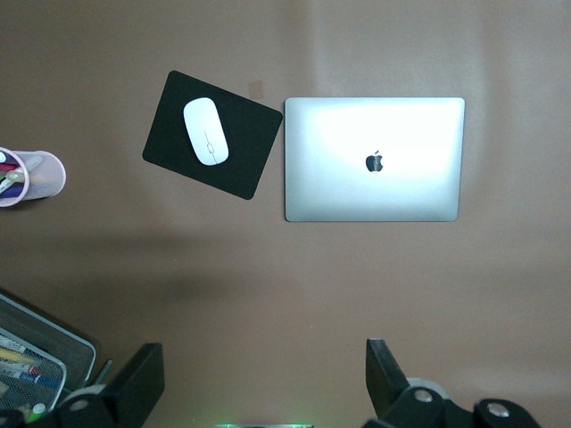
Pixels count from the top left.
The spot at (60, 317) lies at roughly 65.2cm from the camera.
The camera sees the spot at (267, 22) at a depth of 56.8cm.
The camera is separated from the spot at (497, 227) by 61.3cm.
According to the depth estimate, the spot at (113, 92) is 58.8cm from the camera.
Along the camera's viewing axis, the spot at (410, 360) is 65.3cm out.
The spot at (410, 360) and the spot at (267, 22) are 65.8cm apart.
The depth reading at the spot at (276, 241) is 62.3cm.
